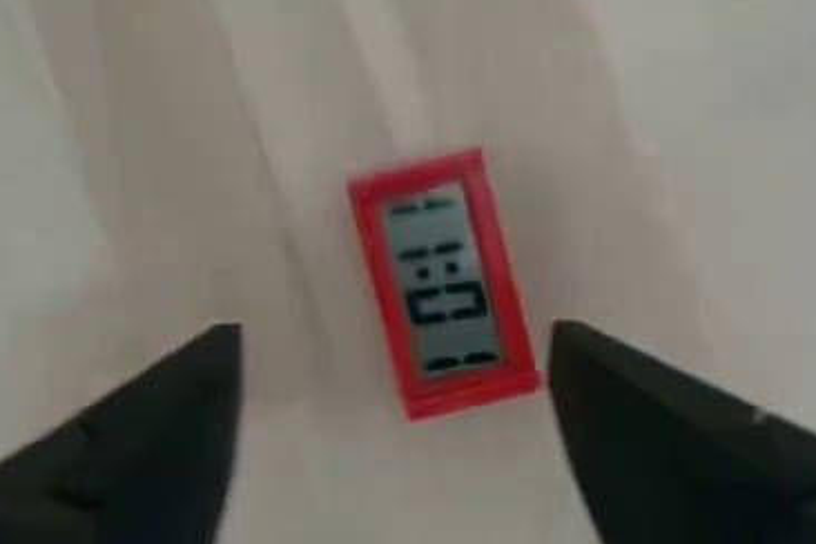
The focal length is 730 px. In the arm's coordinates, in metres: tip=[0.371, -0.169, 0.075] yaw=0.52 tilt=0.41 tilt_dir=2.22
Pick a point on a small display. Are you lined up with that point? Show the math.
Small display: pixel (431, 237)
Where the gripper would land: (394, 321)
Offset right in the image ≈ 0.009 m
Offset up in the image ≈ 0.021 m
Image right, in the arm's axes = (cos(yaw), sin(yaw)) = (cos(0.52), sin(0.52)) = (0.868, 0.497)
Image up, in the arm's axes = (-sin(yaw), cos(yaw)) = (-0.497, 0.868)
Move = offset right × image right + offset up × image up = 0.009 × (0.868, 0.497) + 0.021 × (-0.497, 0.868) = (-0.003, 0.023) m
Goal = tip + move = (0.371, -0.169) + (-0.003, 0.023) = (0.368, -0.146) m
Length of the move = √((-0.003)² + 0.023²) = 0.023 m
Lined up (within 0.02 m)? 0.023 ≥ 0.02, so no
